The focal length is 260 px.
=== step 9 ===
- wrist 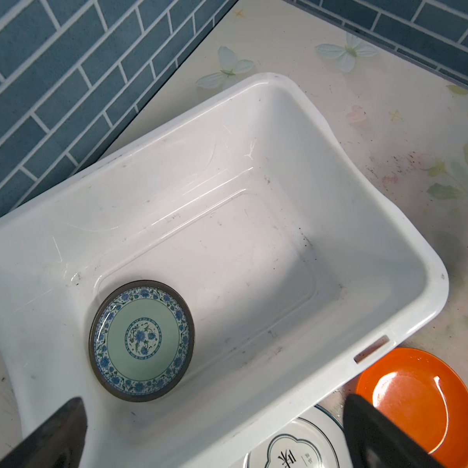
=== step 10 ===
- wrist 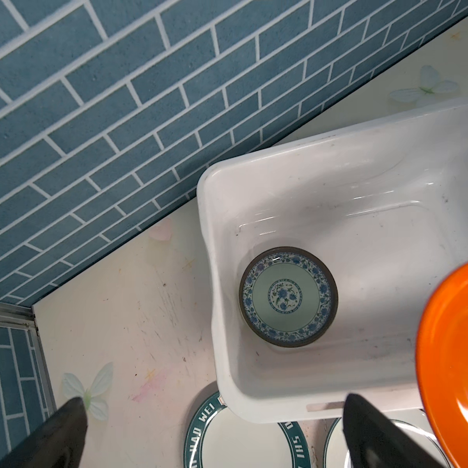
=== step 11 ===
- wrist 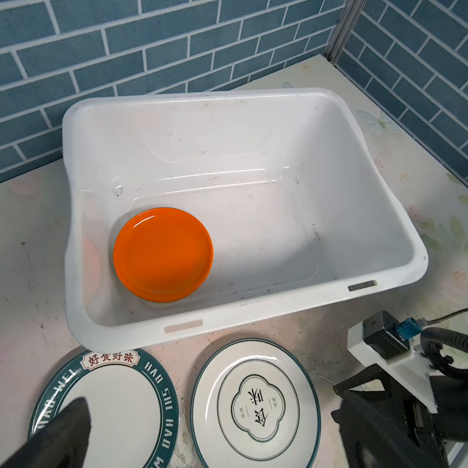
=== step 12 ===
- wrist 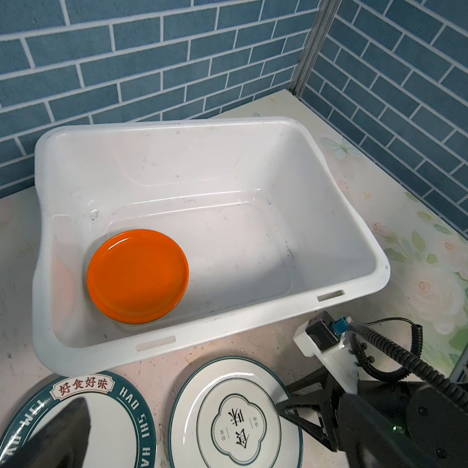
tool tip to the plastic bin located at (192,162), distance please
Close to 433 mm.
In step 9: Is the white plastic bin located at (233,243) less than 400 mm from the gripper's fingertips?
Yep.
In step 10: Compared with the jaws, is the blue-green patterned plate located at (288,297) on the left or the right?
That's right.
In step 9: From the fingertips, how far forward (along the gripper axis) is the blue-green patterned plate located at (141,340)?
Estimated 228 mm.
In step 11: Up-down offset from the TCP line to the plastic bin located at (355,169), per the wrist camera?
A correction of 17 mm up.
